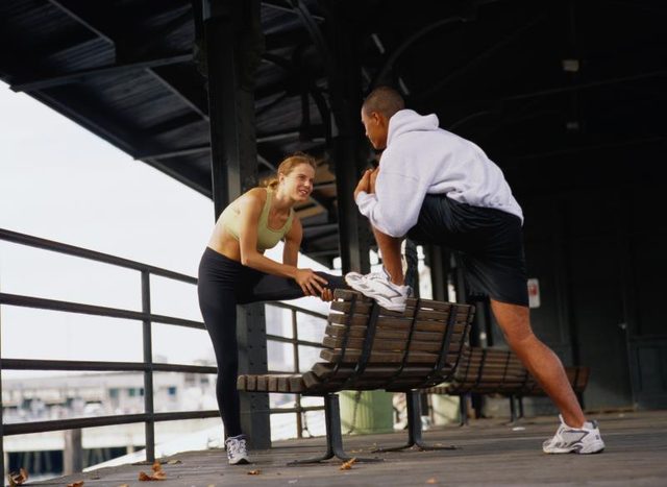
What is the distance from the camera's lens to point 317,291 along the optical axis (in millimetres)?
4715

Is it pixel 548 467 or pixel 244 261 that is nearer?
pixel 548 467

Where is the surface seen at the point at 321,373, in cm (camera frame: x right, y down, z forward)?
(-6, 60, 439)

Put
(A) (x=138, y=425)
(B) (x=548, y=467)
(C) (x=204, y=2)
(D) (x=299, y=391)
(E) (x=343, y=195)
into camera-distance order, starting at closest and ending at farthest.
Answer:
(B) (x=548, y=467) < (D) (x=299, y=391) < (C) (x=204, y=2) < (E) (x=343, y=195) < (A) (x=138, y=425)

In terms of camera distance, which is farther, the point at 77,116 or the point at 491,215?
the point at 77,116

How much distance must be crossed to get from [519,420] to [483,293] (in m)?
8.61

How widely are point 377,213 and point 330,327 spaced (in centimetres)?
65

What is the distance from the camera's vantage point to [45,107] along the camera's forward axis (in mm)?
11430

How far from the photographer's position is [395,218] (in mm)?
3996

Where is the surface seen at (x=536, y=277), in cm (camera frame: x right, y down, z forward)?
(387, 66, 1814)

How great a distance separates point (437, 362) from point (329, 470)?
1243 millimetres

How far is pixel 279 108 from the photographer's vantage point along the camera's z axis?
1377cm

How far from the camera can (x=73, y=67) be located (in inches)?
424

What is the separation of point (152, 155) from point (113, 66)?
126 inches

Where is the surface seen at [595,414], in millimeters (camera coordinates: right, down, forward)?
(3611, 2355, 13078)

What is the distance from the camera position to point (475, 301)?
1675 cm

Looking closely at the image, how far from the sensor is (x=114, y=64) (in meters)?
10.2

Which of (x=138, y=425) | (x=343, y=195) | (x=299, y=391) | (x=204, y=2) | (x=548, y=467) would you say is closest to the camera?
(x=548, y=467)

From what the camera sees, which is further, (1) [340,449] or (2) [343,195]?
(2) [343,195]

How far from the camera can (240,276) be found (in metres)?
5.00

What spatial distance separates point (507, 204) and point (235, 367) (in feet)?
5.73

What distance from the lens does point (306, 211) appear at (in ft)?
60.8

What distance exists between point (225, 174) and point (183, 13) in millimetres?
3927
